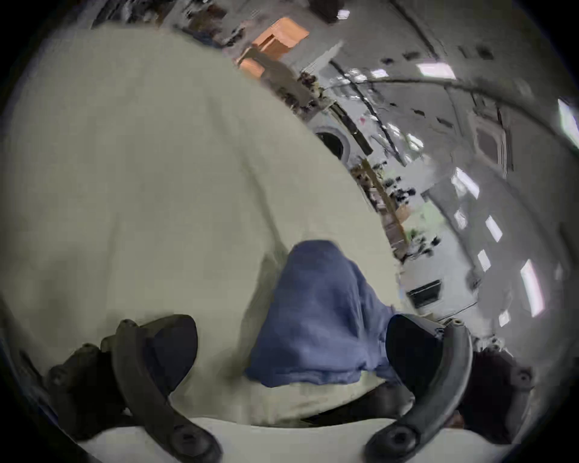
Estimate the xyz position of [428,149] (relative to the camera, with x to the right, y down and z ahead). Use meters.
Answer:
(5.815, -3.497, 5.115)

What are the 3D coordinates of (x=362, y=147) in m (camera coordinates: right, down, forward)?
(0.630, -0.741, 1.297)

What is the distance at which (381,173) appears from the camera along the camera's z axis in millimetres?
5913

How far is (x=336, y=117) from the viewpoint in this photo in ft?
3.759

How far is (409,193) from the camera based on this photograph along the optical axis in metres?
3.733

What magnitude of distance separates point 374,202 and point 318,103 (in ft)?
12.090

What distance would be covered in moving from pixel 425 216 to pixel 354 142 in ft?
14.977

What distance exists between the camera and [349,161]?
1.420 metres

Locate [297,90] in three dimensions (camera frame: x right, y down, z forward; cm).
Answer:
(6.4, -116.5, 110.0)

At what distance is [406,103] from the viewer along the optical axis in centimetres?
545.7

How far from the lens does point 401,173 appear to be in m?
5.511

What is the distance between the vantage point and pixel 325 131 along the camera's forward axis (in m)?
1.251

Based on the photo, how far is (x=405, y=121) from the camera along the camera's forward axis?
5.959 metres

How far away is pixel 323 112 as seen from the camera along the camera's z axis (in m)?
1.128
